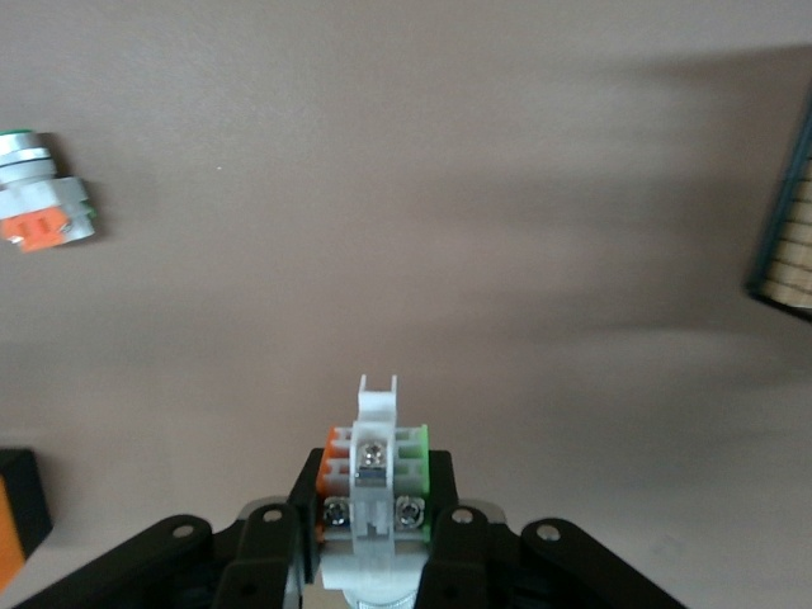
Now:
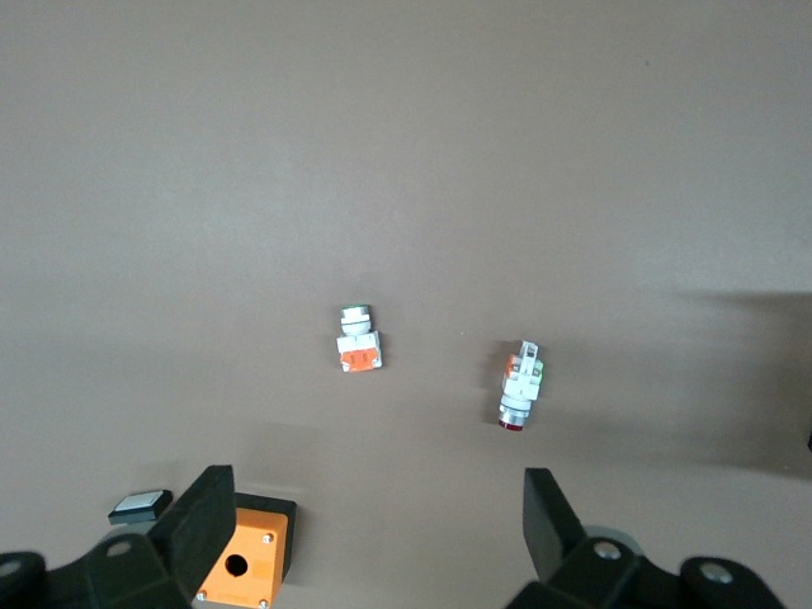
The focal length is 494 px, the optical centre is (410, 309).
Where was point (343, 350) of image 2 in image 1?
[4, 216]
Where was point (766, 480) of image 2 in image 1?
[686, 340]
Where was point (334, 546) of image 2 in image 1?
[107, 495]
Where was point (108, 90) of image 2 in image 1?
out of view
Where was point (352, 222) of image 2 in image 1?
out of view
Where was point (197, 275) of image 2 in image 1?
out of view
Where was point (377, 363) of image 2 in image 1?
[74, 232]
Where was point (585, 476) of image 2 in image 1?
[441, 365]
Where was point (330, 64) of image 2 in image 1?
out of view
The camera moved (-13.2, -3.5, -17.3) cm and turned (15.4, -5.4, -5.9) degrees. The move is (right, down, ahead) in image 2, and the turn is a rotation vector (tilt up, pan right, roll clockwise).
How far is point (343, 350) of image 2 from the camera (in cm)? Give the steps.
In image 1: (4, 216)
Lens distortion: small
With the camera's turn undone = (4, 216) rotated by (-15.4, 5.4, 5.9) degrees = (89, 316)
Disparity in x = 89 - 343 = -254 px
Pixels from centre = 89 - 410 = -321 px
Depth = (focal length · move right - pixels from centre · move ahead) / disparity = (494 · (-13.2) - (-321) · (-17.3)) / (-254) = (-6520.8 - 5553.3) / (-254) = -12074.1 / (-254) = 47.5 cm
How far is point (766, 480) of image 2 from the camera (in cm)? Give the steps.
In image 1: (686, 340)
Lens distortion: small
With the camera's turn undone = (686, 340) rotated by (-15.4, 5.4, 5.9) degrees = (759, 521)
Disparity in y = 521 - 480 = 41 px
Pixels from centre = 521 - 309 = 212 px
Depth = (focal length · move down - pixels from centre · move ahead) / disparity = (494 · (-3.5) - 212 · (-17.3)) / 41 = (-1729 - (-3667.6)) / 41 = 1938.6 / 41 = 47.3 cm
